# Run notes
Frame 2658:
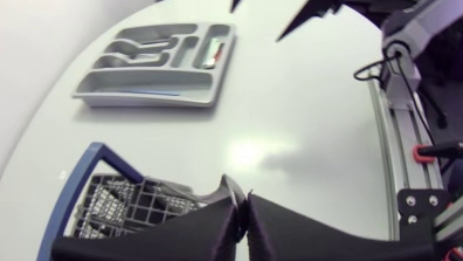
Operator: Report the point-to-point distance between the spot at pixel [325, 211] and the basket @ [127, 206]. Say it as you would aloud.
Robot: twenty-seven centimetres
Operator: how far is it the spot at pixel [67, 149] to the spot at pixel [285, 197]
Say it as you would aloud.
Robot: forty-eight centimetres
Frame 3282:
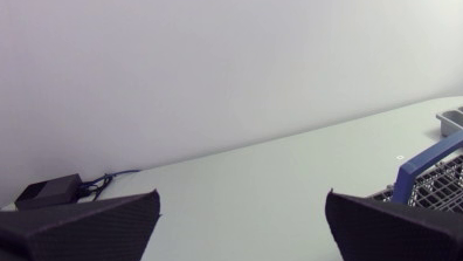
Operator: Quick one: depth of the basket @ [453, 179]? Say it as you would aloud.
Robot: twenty-eight centimetres
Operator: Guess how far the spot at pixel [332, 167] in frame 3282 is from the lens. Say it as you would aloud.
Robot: fifty-nine centimetres
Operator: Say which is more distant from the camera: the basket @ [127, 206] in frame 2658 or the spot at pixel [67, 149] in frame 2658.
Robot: the spot at pixel [67, 149] in frame 2658
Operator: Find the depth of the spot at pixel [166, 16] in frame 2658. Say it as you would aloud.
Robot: eighty-two centimetres
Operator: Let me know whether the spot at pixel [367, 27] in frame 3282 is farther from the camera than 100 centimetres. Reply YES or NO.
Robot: NO
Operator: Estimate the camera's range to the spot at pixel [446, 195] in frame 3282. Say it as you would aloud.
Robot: twenty-six centimetres
